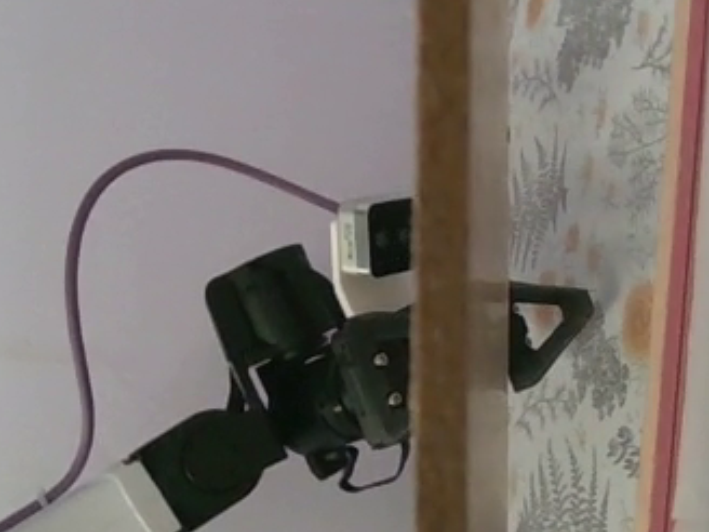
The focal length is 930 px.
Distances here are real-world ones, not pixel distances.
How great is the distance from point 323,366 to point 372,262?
0.086 metres

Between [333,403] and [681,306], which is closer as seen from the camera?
[681,306]

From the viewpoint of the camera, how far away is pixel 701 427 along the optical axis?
389mm

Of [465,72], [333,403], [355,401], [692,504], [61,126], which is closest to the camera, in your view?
[465,72]

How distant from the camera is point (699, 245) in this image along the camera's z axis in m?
0.406

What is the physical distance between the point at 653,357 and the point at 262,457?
249 mm

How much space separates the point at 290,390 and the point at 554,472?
0.170 m

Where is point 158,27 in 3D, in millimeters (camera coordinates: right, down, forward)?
(-168, -207, 838)

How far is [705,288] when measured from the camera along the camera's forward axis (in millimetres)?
397

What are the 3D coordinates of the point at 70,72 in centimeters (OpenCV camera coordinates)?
(-24.1, -16.4, 82.7)

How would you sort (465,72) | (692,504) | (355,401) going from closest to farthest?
(465,72)
(692,504)
(355,401)

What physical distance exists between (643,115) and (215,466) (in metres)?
0.314

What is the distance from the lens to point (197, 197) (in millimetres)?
837

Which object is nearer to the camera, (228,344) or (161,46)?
(228,344)

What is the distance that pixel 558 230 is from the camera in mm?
600

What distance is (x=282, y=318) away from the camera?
0.560 m

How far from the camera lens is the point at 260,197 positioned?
84.4 cm

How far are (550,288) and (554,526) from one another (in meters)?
0.156

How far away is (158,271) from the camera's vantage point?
0.832 meters

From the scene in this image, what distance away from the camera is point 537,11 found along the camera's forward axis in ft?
2.276

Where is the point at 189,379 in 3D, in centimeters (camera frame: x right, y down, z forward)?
(-14.4, 10.1, 83.3)

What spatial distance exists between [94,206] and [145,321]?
4.24 inches
